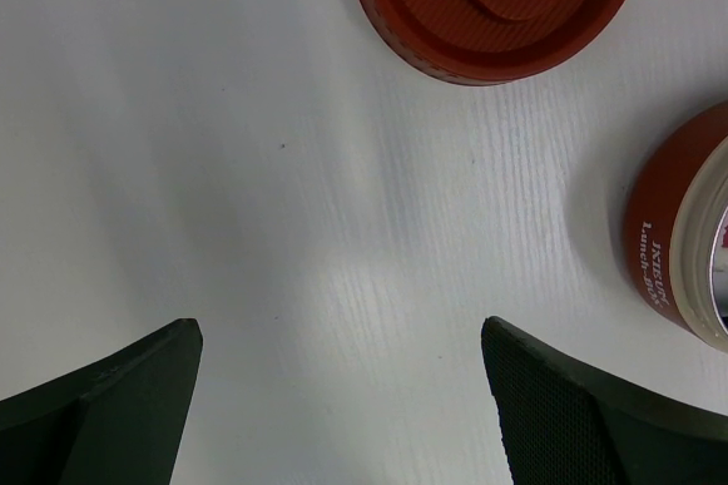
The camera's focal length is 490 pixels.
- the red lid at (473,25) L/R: Right
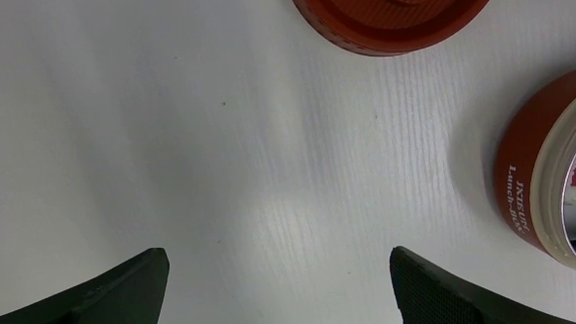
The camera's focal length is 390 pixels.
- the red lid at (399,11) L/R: Right
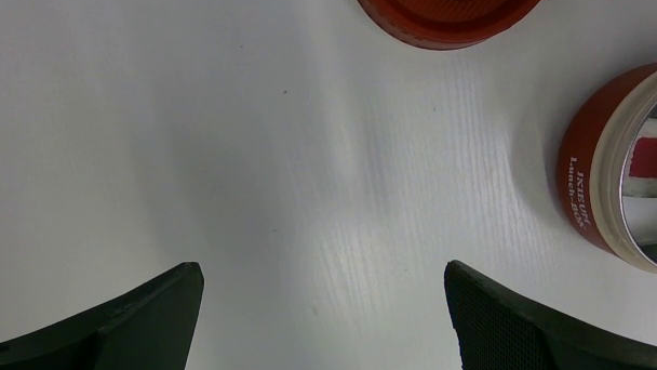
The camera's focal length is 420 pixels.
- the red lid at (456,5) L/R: Right
